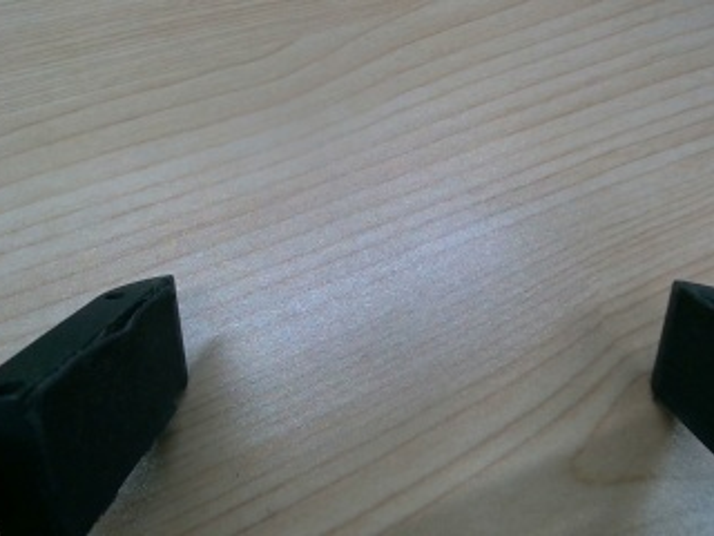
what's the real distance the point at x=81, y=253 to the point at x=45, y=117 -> About 45 mm.
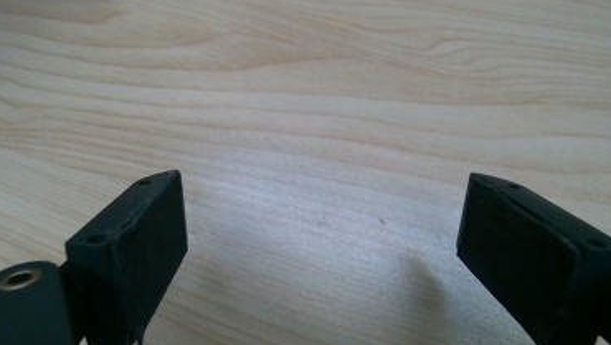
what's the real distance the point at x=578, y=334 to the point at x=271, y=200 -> About 85 mm.
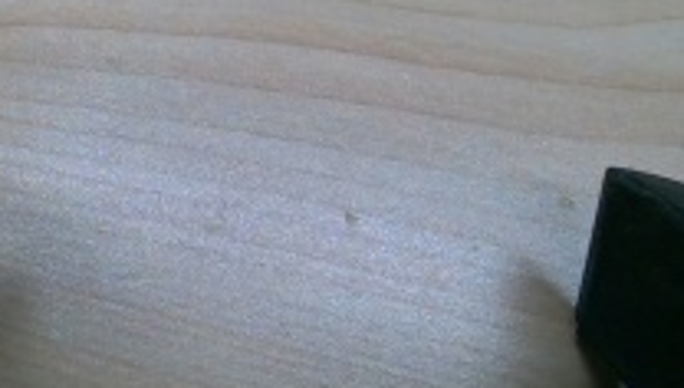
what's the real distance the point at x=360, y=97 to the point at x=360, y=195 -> About 18 mm.
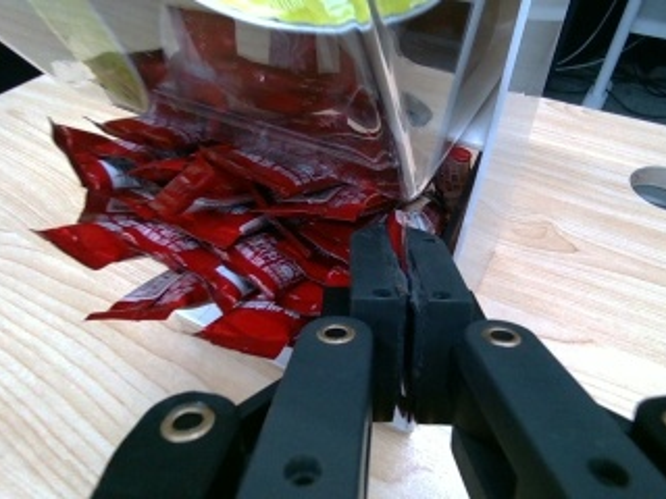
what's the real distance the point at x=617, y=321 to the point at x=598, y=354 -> About 26 mm.
